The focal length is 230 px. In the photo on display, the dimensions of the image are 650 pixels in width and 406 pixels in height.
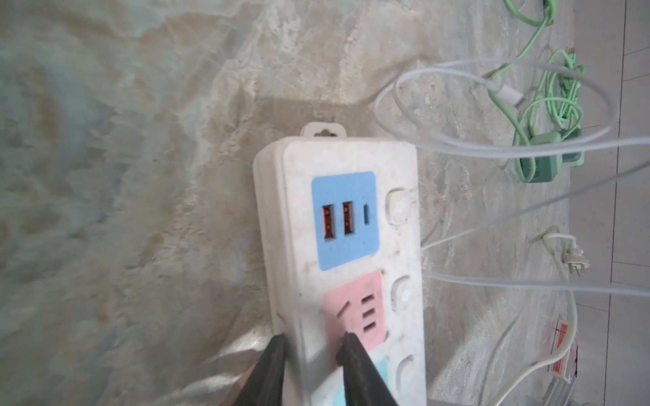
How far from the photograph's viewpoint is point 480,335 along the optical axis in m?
0.241

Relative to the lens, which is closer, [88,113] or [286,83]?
[88,113]

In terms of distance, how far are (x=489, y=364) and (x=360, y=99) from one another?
12.07 inches

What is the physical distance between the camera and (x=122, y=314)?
81 millimetres

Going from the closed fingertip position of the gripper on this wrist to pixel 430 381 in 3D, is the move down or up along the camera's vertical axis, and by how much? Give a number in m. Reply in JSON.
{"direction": "down", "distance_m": 0.080}

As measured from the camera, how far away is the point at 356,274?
9.8cm

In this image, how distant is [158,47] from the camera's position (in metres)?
0.082

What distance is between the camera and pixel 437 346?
195 millimetres

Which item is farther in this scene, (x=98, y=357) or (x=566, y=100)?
(x=566, y=100)

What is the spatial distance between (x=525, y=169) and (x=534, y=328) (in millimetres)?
235

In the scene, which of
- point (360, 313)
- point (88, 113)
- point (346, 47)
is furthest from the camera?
point (346, 47)

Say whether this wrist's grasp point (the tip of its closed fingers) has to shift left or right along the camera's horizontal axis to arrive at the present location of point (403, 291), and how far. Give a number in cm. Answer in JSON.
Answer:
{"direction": "right", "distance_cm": 4.6}

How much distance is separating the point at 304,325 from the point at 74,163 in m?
0.092

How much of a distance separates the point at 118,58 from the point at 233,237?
0.070 metres

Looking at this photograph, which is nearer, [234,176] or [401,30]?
[234,176]

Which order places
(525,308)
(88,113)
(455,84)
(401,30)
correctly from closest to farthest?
(88,113), (401,30), (455,84), (525,308)

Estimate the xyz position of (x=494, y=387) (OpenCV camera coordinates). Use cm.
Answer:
(21.6, 19.1, 27.0)

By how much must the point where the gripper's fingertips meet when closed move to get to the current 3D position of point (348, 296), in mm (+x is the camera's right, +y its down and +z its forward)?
(16, -19, 2)

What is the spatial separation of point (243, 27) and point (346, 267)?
0.105 metres

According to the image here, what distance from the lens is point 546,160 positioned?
0.255m

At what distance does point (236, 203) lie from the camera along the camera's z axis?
100 mm

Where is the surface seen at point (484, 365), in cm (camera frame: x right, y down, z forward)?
(18.9, 15.5, 25.0)

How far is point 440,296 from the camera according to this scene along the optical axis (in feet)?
0.634

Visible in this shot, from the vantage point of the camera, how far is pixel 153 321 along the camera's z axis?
8.6 cm

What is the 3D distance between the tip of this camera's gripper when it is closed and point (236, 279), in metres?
0.042

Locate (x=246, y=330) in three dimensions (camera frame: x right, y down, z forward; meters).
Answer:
(-0.031, 0.050, 0.105)
